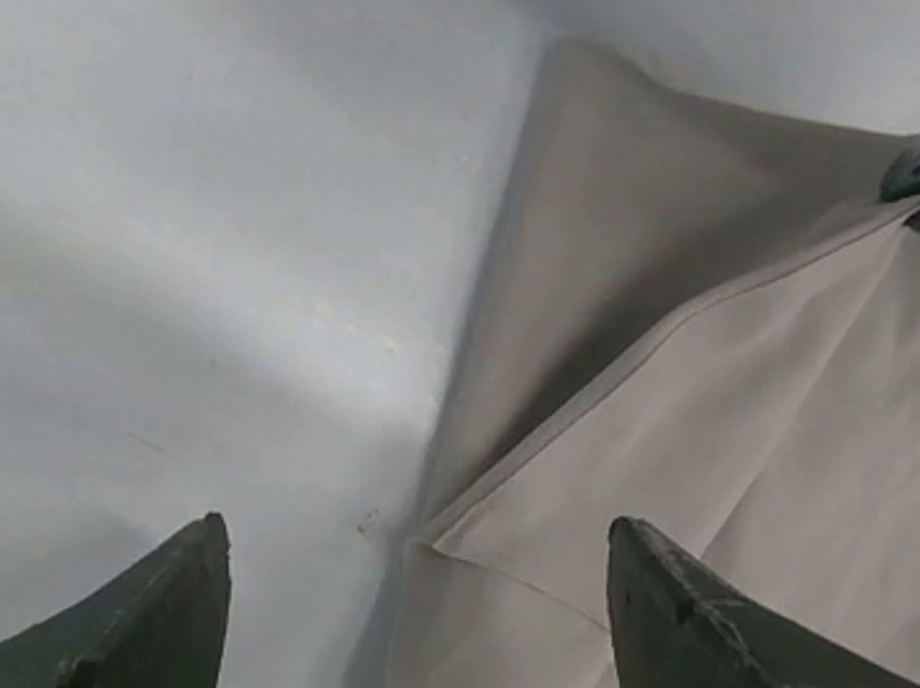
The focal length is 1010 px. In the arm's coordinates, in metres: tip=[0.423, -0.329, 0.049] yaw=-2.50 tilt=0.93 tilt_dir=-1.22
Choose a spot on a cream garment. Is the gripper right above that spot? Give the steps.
Cream garment: pixel (882, 419)
Spot straight below the gripper: (352, 508)
Offset right in the picture ≈ 0.125 m
Offset up in the picture ≈ 0.014 m
Picture right, in the arm's axes = (cos(yaw), sin(yaw)) = (cos(-2.50), sin(-2.50)) = (-0.801, -0.598)
Picture up, in the arm's axes = (-sin(yaw), cos(yaw)) = (0.598, -0.801)
Move = offset right × picture right + offset up × picture up = 0.125 × (-0.801, -0.598) + 0.014 × (0.598, -0.801) = (-0.092, -0.086) m
New position = tip + move = (0.423, -0.329) + (-0.092, -0.086) = (0.331, -0.415) m
Distance to move = √((-0.092)² + (-0.086)²) = 0.126 m
Lined up (within 0.02 m)? 0.126 ≥ 0.02, so no
